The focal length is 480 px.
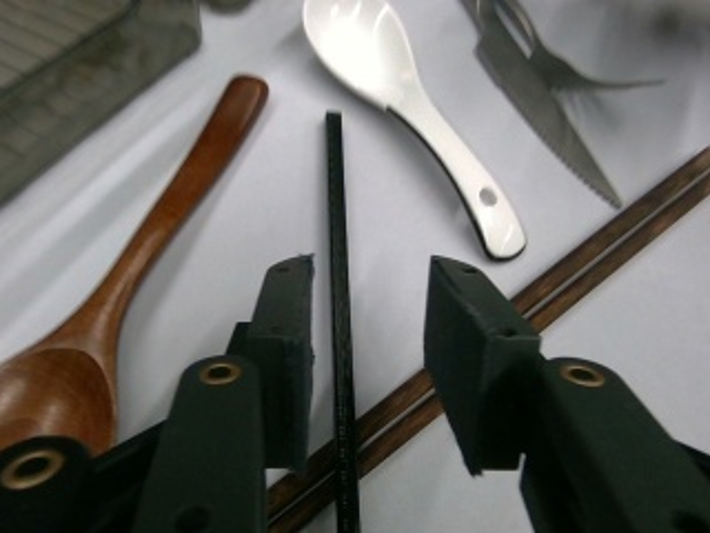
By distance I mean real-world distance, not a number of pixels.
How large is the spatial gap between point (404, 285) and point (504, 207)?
0.043 m

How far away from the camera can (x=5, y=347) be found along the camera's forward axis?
0.395 ft

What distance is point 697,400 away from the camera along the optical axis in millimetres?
143

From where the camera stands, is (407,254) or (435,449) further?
(407,254)

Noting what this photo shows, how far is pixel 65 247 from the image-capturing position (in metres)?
0.138

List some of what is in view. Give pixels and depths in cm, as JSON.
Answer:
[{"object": "brown chopsticks", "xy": [624, 227], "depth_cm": 17.0}]

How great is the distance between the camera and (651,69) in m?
0.231

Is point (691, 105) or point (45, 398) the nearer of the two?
point (45, 398)

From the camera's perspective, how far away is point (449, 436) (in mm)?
127

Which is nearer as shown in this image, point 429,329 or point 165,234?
point 429,329

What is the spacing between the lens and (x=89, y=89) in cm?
15.1

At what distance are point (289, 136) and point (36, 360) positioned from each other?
0.358 ft

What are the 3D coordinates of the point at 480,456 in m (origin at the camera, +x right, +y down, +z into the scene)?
(0.020, 0.030, 0.078)

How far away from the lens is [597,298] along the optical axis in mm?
157

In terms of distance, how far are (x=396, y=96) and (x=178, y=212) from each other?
9.0 centimetres

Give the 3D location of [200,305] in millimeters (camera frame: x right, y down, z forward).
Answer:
(-44, 11, 135)

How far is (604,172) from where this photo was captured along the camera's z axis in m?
0.189

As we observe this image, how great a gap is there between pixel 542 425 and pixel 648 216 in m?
0.137
